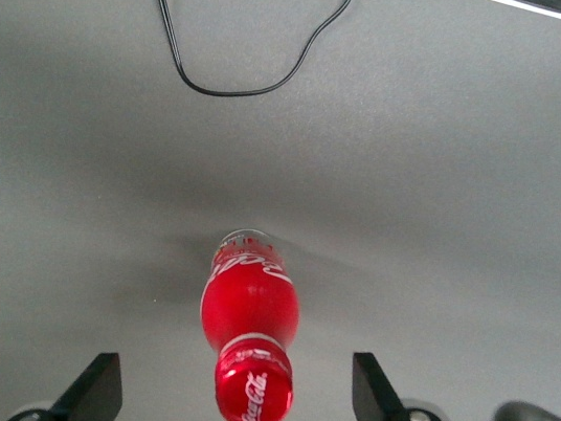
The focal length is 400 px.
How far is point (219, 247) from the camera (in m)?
0.30
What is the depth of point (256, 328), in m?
0.17
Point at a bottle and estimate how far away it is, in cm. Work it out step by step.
Position in the image: (248, 301)
Edges: (204, 330), (296, 330)
Apparent size = 296 - 204 = 92 px
True size ≈ 4.5 cm
Depth = focal length · true size / apparent size = 400 · 4.5 / 92 = 19.6 cm
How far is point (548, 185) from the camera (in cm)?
31.5
